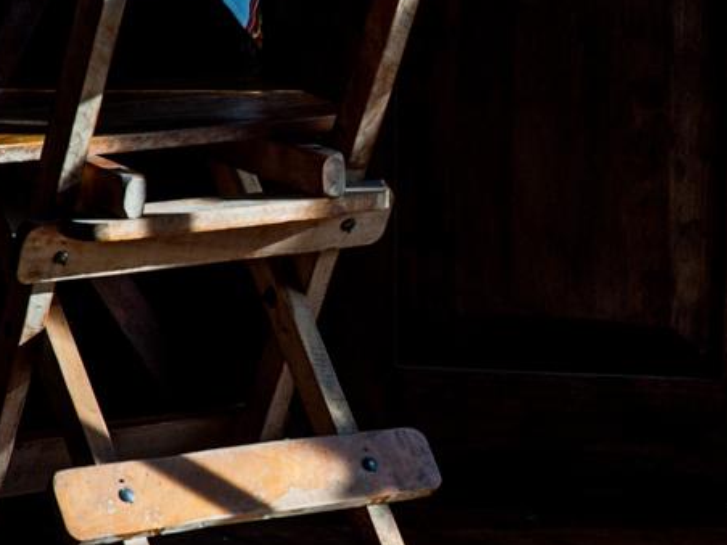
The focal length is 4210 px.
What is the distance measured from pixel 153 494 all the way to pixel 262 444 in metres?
0.24

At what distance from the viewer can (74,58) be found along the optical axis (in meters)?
4.81

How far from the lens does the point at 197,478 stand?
17.1 ft

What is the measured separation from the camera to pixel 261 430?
19.4 ft

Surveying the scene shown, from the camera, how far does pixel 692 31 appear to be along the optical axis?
606 cm

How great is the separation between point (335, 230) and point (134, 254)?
353 mm

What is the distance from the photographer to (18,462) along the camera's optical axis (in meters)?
5.83

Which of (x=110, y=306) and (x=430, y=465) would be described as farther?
(x=110, y=306)

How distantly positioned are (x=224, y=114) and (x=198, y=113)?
5 cm

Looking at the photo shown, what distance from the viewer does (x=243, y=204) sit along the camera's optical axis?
5.06m

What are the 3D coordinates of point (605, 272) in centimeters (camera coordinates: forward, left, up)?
(628, -36, 0)

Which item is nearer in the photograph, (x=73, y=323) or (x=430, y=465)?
(x=430, y=465)

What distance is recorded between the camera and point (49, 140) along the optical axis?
4953mm

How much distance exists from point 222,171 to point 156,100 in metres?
0.17

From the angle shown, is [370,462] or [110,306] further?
[110,306]

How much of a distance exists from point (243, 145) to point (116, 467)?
50cm

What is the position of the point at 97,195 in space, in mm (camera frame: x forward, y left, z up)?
(4983, 315, 91)

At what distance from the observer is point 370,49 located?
5.16 meters

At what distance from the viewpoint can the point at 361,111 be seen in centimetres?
522

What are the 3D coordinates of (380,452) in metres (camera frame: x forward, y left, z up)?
(5.42, -0.02, -0.23)

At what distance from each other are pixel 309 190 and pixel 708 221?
1149mm
